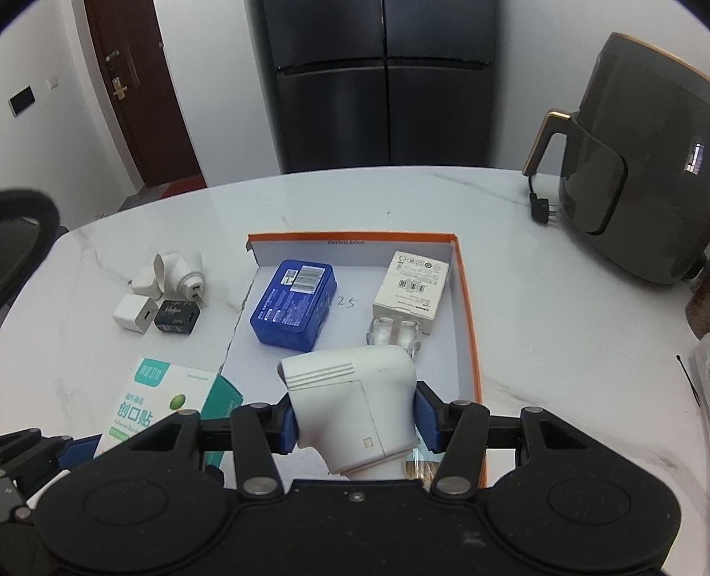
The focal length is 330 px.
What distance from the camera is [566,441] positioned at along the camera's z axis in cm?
7.0

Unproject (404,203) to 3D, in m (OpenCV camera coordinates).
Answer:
(0.072, -0.156, 0.458)

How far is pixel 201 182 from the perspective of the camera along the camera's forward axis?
205.6 cm

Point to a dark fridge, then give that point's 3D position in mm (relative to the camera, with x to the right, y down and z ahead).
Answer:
[382, 84], at (99, -833, 1010)

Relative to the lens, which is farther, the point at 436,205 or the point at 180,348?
the point at 436,205

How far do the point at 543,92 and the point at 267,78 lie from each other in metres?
0.969

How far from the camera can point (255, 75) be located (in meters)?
0.936

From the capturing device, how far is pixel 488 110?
1.059 m

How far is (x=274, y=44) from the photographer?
0.875 metres

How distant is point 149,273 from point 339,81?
1.032 metres

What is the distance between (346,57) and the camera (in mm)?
929

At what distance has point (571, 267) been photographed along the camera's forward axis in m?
0.355

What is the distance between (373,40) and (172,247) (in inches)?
40.06

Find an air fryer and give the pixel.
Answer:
[635, 177]

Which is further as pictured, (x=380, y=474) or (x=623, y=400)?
(x=623, y=400)

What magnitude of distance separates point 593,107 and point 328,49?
39.45 inches

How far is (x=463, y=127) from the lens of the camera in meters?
1.133

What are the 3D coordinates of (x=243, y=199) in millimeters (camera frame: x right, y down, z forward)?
(-186, -186, 509)

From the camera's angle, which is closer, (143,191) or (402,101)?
(402,101)
